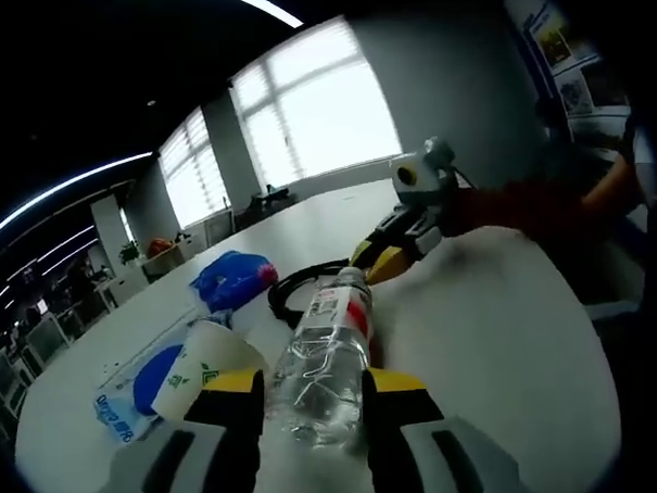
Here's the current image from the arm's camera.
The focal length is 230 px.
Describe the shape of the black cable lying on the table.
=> A loose, rounded loop
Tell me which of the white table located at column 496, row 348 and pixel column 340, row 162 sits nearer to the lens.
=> white table located at column 496, row 348
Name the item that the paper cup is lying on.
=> A blue and white packet
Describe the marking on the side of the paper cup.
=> It has a green leaf-like print on a white background.
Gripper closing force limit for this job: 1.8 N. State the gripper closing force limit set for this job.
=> The gripper closing force limit is 1.8 N.
